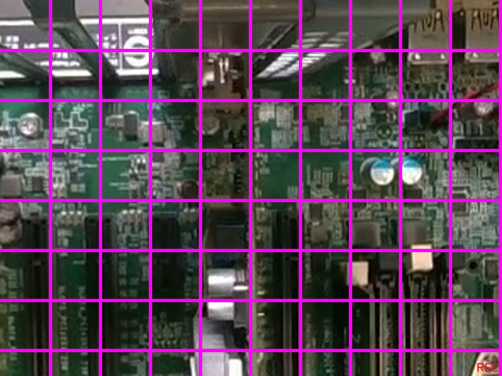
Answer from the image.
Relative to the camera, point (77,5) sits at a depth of 11 centimetres.
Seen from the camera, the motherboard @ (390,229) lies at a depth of 23 centimetres.
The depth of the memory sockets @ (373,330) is 22 centimetres.
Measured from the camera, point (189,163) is 22 centimetres away.
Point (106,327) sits 22 centimetres from the camera.
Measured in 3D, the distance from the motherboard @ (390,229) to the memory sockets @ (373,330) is 3 centimetres.
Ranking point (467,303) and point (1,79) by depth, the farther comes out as point (467,303).
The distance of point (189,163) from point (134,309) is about 5 centimetres.
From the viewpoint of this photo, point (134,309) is 22 centimetres away.
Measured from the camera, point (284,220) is 22 centimetres away.
